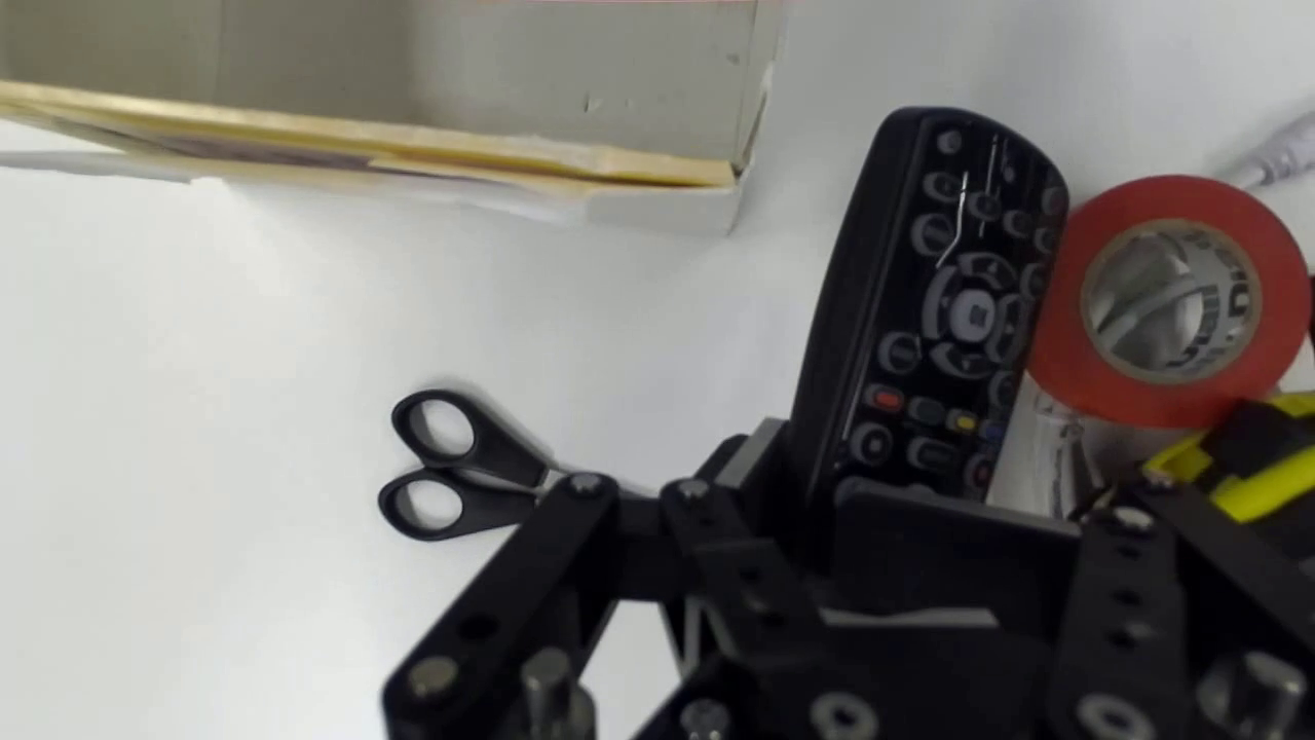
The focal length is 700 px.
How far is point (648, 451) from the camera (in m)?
0.233
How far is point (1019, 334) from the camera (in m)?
0.155
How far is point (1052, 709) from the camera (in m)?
0.071
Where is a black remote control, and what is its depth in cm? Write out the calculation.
Location: (938, 275)
Edges: (823, 289), (1030, 346)
Span in the image = √((1030 - 823)² + (346 - 289)²) = 215 px
Real span ≈ 4.7 cm
Depth = focal length · real span / span in the image = 700 · 4.7 / 215 = 15.3 cm
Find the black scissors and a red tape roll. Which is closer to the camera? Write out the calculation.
Black scissors: at (499, 458), depth ≈ 23.4 cm
Red tape roll: at (1194, 204), depth ≈ 18.1 cm
Comparison: 18.1 < 23.4
Closer to the camera: red tape roll
